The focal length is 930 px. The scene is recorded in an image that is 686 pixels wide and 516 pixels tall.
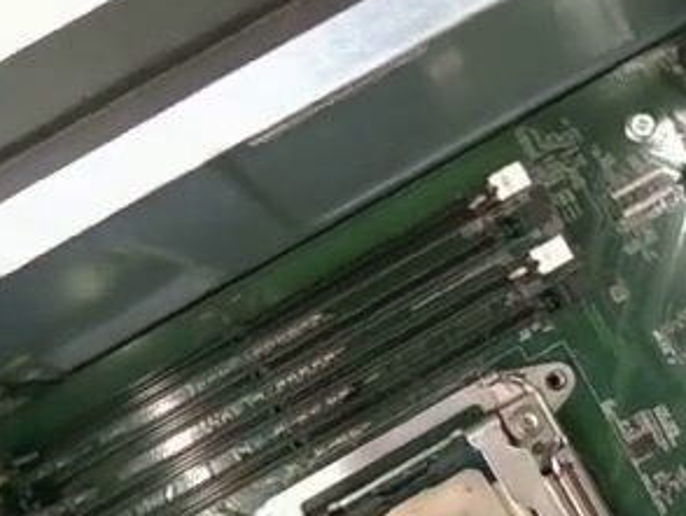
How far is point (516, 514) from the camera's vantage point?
227 mm

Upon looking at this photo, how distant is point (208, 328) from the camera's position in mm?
241

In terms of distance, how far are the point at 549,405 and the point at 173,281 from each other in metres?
0.099

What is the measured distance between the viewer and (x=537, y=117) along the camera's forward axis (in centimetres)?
24.1

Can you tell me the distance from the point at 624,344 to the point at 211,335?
107 millimetres

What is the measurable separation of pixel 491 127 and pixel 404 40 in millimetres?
144

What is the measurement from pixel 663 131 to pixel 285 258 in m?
0.104

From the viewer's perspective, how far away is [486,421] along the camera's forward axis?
9.05 inches

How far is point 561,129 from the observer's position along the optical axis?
0.240 m

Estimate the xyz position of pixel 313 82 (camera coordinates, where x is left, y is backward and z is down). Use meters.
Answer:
(0.003, -0.094, -0.017)

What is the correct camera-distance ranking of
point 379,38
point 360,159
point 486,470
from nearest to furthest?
point 379,38 < point 360,159 < point 486,470

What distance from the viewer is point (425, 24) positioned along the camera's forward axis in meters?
0.093

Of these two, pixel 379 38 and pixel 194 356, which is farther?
pixel 194 356

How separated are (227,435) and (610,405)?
99mm

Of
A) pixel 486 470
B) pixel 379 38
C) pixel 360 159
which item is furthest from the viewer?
pixel 486 470

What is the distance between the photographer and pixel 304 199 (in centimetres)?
19.9

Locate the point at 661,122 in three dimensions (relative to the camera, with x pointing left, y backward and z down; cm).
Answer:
(-8.4, -23.9, -3.6)

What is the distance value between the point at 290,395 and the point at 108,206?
0.492ft

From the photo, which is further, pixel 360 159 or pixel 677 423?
pixel 677 423

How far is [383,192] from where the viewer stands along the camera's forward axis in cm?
23.1

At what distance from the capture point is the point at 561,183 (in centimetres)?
23.9

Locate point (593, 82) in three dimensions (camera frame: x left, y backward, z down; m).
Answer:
(-0.066, -0.240, -0.046)
